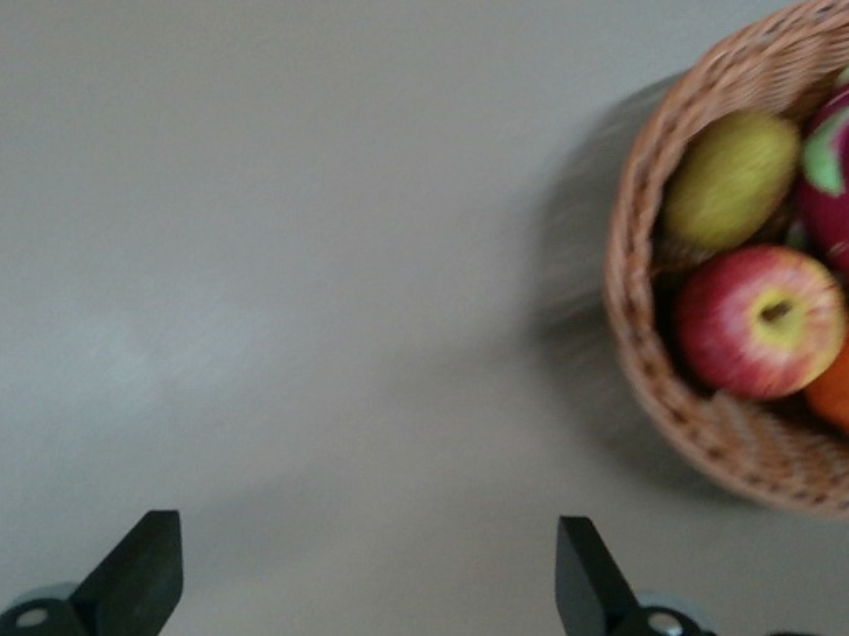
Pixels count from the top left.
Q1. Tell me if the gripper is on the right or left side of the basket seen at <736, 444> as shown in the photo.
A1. left

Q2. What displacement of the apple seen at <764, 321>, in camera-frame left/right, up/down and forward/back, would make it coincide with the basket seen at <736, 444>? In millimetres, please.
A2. left 9, then down 58, then forward 8

